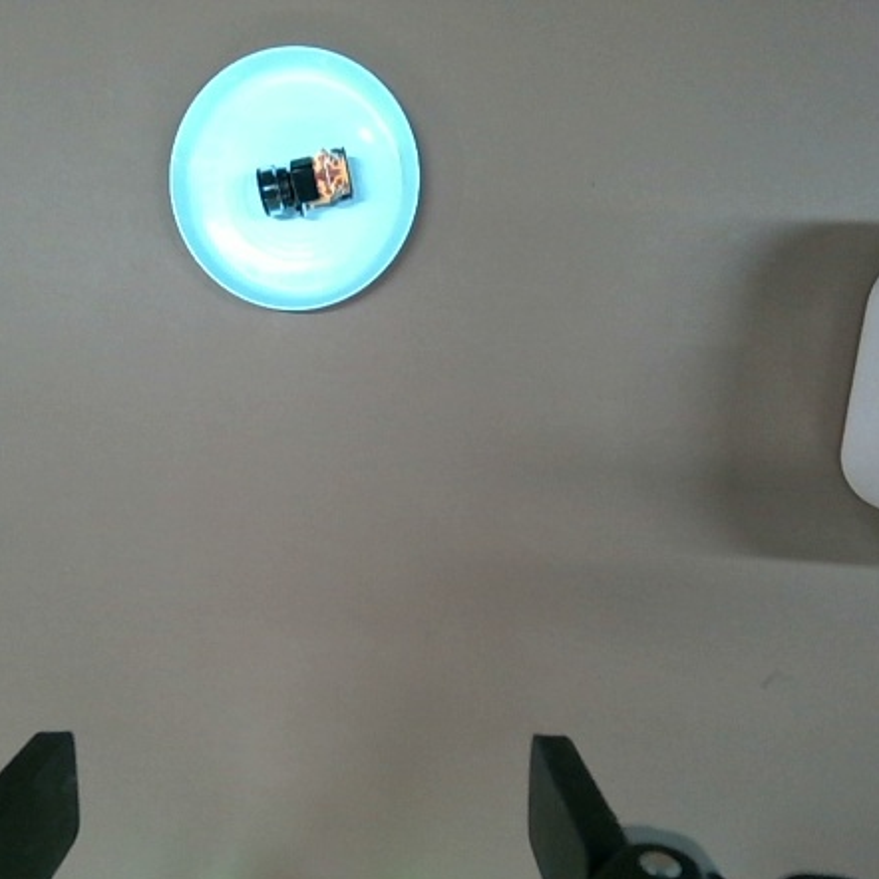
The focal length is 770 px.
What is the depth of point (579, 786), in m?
0.127
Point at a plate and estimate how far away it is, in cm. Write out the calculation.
Location: (287, 104)
Opposite edges: (294, 46), (294, 309)
Apparent span = 309 - 46 = 263 px
True span ~ 18.6 cm
Distance from the camera = focal length * true span / apparent span = 770 * 18.6 / 263 = 54.5 cm
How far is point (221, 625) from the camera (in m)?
0.651
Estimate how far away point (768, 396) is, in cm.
58.9
